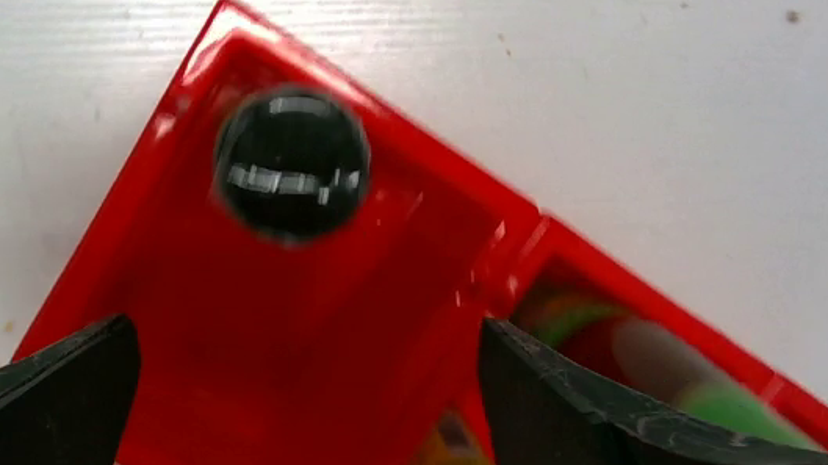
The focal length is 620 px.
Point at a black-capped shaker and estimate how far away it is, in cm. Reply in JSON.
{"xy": [293, 165], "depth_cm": 15.1}
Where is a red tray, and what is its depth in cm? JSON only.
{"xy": [227, 353], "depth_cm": 27.9}
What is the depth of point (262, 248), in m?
0.27
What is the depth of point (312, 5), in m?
0.25
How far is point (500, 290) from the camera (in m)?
0.20
